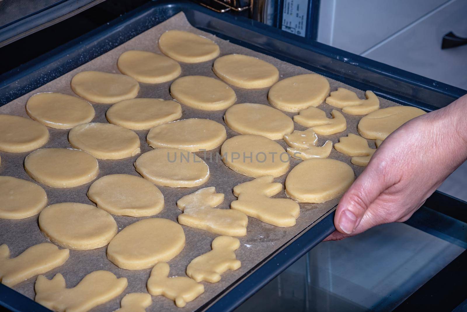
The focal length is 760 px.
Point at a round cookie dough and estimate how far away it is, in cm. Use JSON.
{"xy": [188, 134], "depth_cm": 68.0}
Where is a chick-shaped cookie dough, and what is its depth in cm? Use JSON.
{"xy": [211, 215], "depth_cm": 59.9}
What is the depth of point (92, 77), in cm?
74.1
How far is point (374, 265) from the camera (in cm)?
70.0
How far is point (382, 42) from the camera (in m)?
0.893
